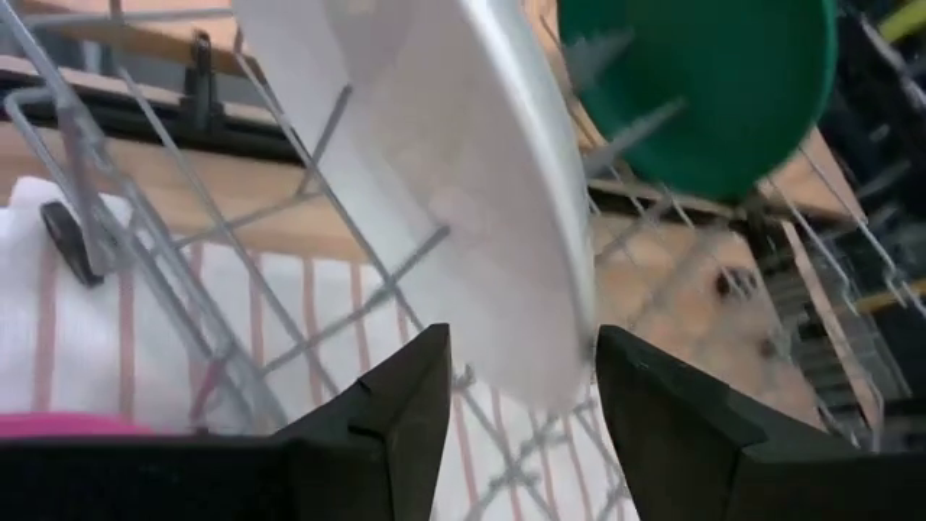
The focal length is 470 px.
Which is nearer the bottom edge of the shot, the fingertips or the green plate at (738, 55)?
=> the fingertips
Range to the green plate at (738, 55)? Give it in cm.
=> around 32.6 cm
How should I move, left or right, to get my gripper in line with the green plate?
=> right
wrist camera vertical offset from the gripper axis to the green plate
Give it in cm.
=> up by 8.3 cm
